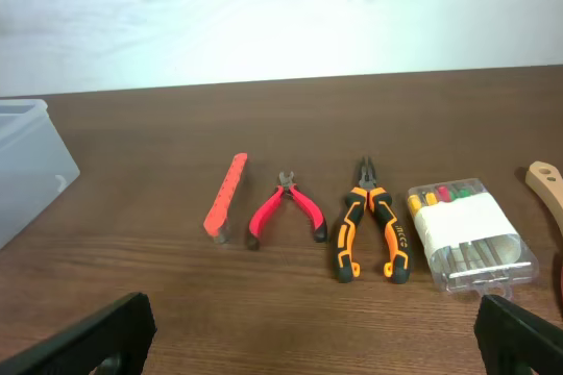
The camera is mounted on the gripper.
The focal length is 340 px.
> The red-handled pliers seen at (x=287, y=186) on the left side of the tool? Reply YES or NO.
YES
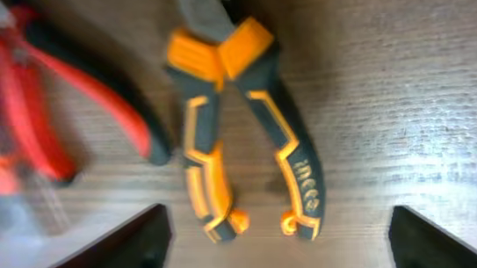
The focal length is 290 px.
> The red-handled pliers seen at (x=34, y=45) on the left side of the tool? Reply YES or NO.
YES
